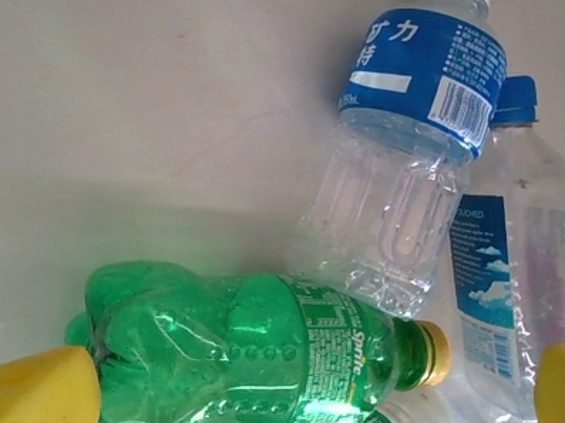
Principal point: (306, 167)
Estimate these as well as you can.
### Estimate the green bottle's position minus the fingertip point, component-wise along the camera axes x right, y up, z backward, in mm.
(-21, -26, -87)

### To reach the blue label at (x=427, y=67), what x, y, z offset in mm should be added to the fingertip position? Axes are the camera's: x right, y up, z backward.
(45, 73, -123)

